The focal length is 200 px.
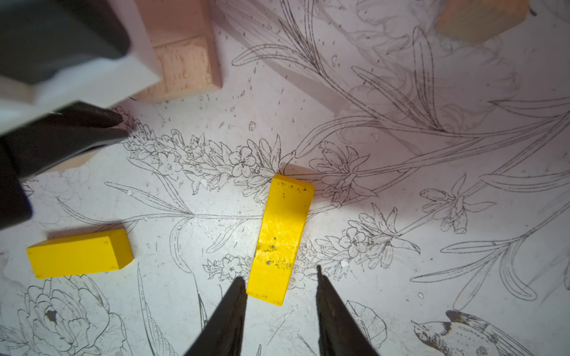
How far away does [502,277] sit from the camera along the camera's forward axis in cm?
14.2

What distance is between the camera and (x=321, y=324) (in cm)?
8.8

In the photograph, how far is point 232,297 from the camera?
3.14 inches

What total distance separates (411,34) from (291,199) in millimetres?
124

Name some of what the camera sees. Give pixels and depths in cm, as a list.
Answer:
- yellow wooden bar (281, 234): 14.3 cm

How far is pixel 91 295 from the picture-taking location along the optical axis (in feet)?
0.647

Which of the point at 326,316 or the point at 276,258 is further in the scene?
the point at 276,258

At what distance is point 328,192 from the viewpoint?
0.149 m

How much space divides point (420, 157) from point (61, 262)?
0.993 ft

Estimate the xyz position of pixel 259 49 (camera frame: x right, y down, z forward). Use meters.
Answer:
(-0.015, -0.081, 0.139)

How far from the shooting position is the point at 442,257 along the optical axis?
14.5cm

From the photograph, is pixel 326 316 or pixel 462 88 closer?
pixel 326 316

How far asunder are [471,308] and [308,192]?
149mm

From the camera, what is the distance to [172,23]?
13.0cm

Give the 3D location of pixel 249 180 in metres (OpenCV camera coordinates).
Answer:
(-0.024, 0.004, 0.156)

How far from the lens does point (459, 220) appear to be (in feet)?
0.458

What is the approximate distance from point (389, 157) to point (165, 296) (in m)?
0.221

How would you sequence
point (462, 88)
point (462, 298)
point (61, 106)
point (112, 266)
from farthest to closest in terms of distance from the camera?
point (112, 266), point (462, 298), point (462, 88), point (61, 106)
